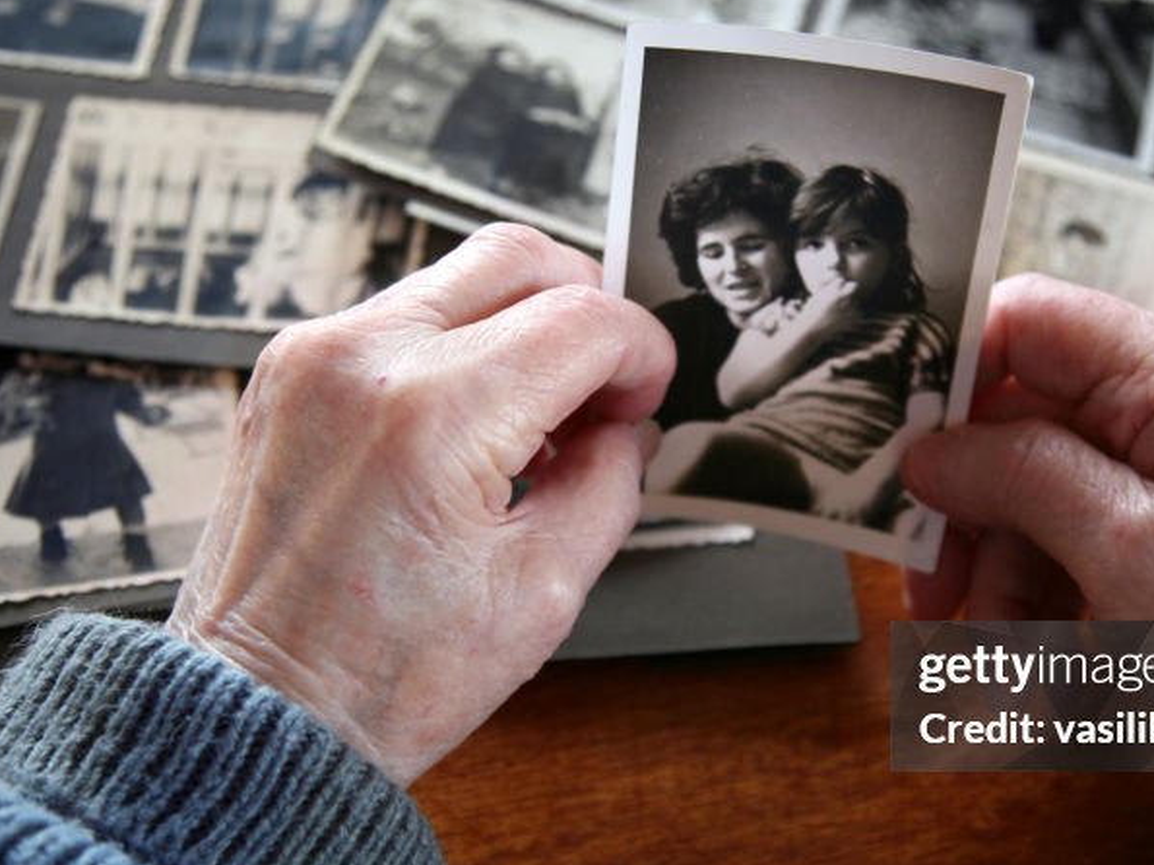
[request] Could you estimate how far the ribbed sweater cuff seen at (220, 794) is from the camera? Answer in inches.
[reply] 13.1 inches
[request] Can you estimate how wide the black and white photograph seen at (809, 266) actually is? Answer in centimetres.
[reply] 7.8 centimetres
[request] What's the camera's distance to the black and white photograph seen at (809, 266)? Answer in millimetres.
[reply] 404 millimetres
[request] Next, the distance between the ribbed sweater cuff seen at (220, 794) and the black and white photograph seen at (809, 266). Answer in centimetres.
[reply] 15.6 centimetres
